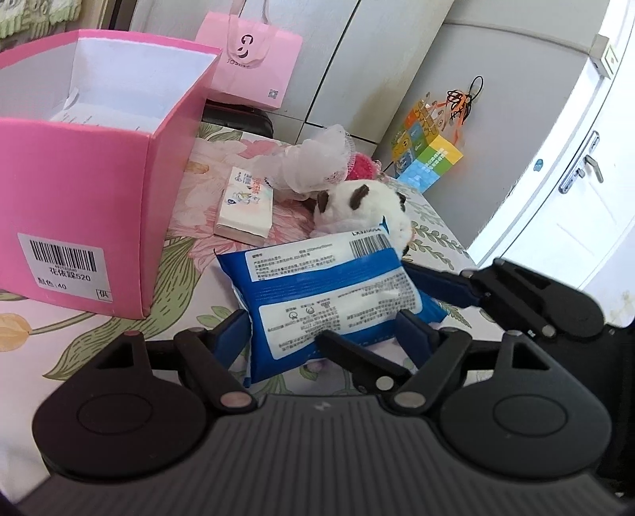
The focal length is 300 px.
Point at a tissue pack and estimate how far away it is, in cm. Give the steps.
Pixel: (245, 206)
Endpoints: (220, 199), (272, 215)
Size in the image = √((272 - 220)² + (215 - 199)²) = 54 px
True size ≈ 4.4 cm
Depth = focal length · true size / size in the image = 300 · 4.4 / 54 = 24.4 cm
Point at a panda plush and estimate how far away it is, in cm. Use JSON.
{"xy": [365, 206], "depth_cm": 22.0}
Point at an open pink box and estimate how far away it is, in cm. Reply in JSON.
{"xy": [91, 167], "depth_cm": 7.5}
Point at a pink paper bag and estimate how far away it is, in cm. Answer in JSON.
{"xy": [249, 60], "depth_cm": 72.6}
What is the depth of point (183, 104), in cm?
11.5
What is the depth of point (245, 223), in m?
0.216
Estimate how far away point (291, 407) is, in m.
0.057
